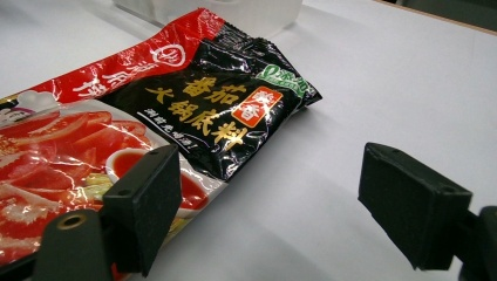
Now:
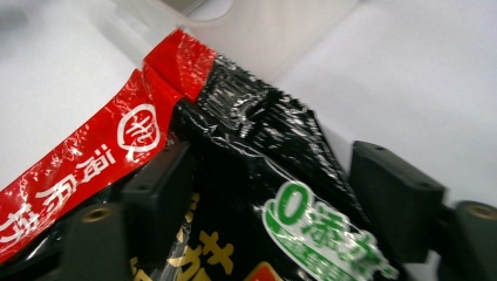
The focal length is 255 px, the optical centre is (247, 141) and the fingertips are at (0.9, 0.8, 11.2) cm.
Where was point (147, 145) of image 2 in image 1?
[174, 64]
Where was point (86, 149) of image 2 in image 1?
[132, 61]
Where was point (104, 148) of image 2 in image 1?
[144, 62]
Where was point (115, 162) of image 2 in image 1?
[153, 68]
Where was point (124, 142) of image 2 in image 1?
[158, 61]
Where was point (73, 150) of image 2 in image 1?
[124, 59]
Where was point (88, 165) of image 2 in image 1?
[135, 68]
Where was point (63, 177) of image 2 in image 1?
[119, 71]
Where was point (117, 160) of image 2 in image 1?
[155, 68]
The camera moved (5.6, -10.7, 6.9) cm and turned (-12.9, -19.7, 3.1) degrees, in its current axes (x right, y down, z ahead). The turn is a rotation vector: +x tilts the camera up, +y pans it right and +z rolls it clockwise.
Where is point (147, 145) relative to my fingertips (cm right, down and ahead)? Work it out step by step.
Match in image 1: (174, 64)
Lens distortion: small
With the camera's turn undone = (174, 64) rotated by (12.9, 19.7, -3.1) degrees = (255, 2)
Disparity in y = 2 − 145 = -143 px
Pixels from centre = 2 − 141 = -139 px
Depth = (focal length × move down − pixels from centre × move ahead) ÷ disparity = (255 × (-10.7) − (-139) × 6.9) ÷ (-143) = (-2728.5 − (-959.1)) ÷ (-143) = -1769.4 ÷ (-143) = 12.4 cm
Right of the camera = (x − centre x) × depth ÷ focal length = (147 − 247) × 12.4 ÷ 255 = -4.9 cm
Down from the camera = (y − centre y) × depth ÷ focal length = (145 − 141) × 12.4 ÷ 255 = 0.2 cm
From the fingertips = (right, down, depth) − fingertips = (-4.9, 0.2, 12.4) − (0.9, 0.8, 11.2) = (-5.8, -0.6, 1.2) cm
Between the fingers? no
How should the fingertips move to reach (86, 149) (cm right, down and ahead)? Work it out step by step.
Match in image 1: (132, 61)
Lens distortion: small
With the camera's turn undone = (132, 61) rotated by (12.9, 19.7, -3.1) degrees = (215, 7)
Disparity in y = 7 − 149 = -142 px
Pixels from centre = 7 − 141 = -134 px
Depth = (focal length × move down − pixels from centre × move ahead) ÷ disparity = (255 × (-10.7) − (-134) × 6.9) ÷ (-142) = (-2728.5 − (-924.6)) ÷ (-142) = -1803.9 ÷ (-142) = 12.7 cm
Right of the camera = (x − centre x) × depth ÷ focal length = (86 − 247) × 12.7 ÷ 255 = -8.0 cm
Down from the camera = (y − centre y) × depth ÷ focal length = (149 − 141) × 12.7 ÷ 255 = 0.4 cm
From the fingertips = (right, down, depth) − fingertips = (-8.0, 0.4, 12.7) − (0.9, 0.8, 11.2) = (-8.9, -0.4, 1.5) cm
Between the fingers? no
